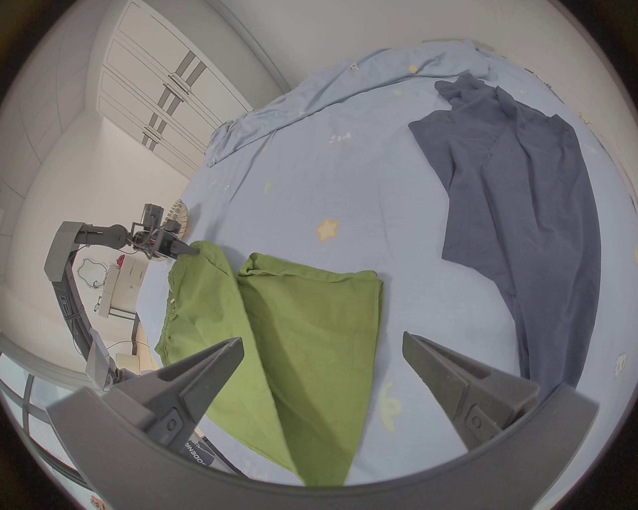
> How far back from the lens is the point at (247, 272)?
0.266 m.
> Depth reading at the point at (190, 186)?
0.931 m.
> How far does the point at (342, 300) lie from the point of view of this shot?
0.191 m.
> In terms of distance to the camera, which is greater: the point at (175, 152) or the point at (181, 339)?
The point at (175, 152).
> Tell me the distance from the viewpoint to the point at (176, 155).
1.414 m.
